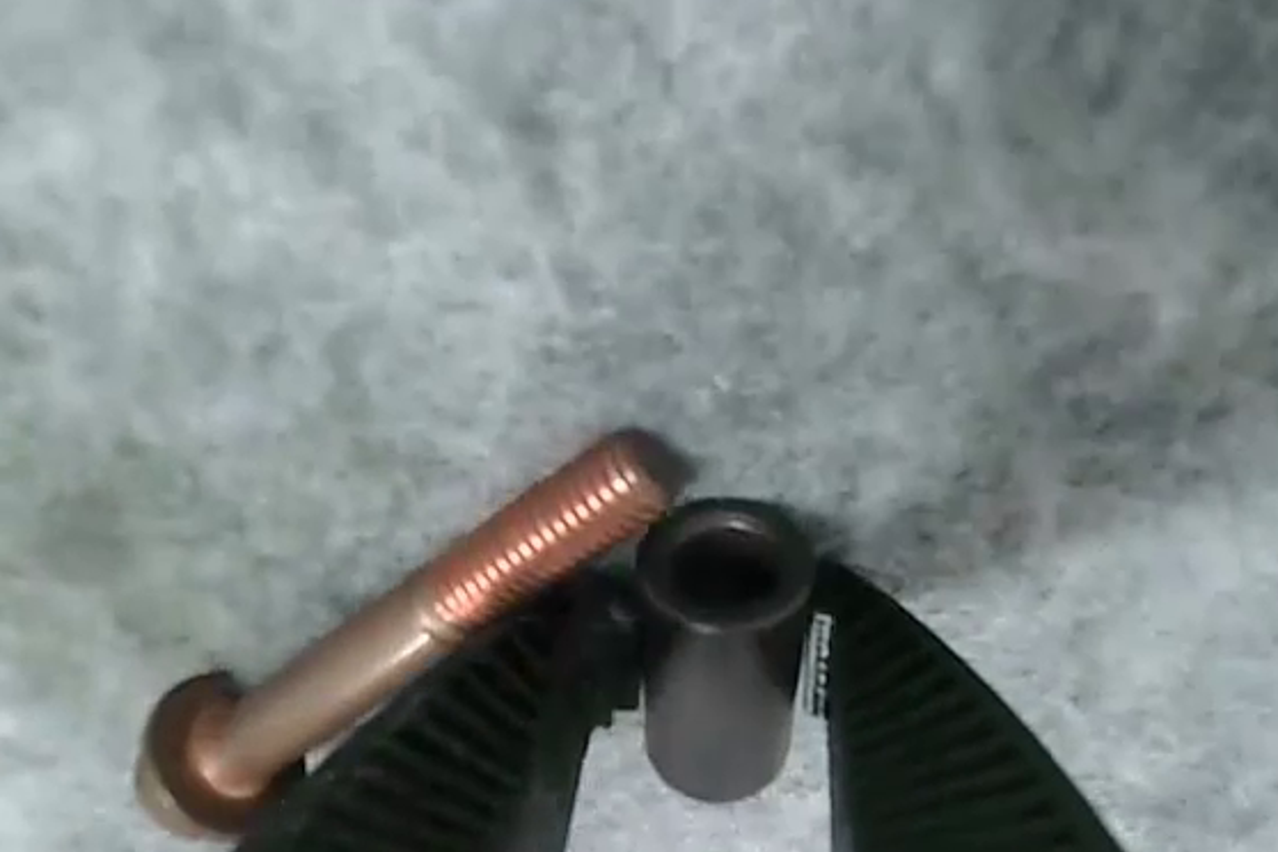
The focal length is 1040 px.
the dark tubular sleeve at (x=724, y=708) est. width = 1.5 cm
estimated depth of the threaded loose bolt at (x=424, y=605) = 11.0 cm
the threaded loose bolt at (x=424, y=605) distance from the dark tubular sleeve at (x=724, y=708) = 3.4 cm
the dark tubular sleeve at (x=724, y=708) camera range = 10.5 cm
